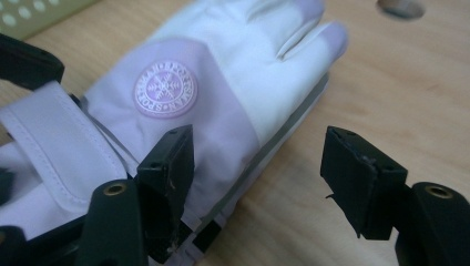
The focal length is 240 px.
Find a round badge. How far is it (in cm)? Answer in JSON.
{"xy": [165, 91], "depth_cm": 8.8}
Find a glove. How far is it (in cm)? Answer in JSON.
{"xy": [224, 74], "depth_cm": 10.2}
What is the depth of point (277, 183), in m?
0.162
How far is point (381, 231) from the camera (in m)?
0.071
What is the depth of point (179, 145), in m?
0.076
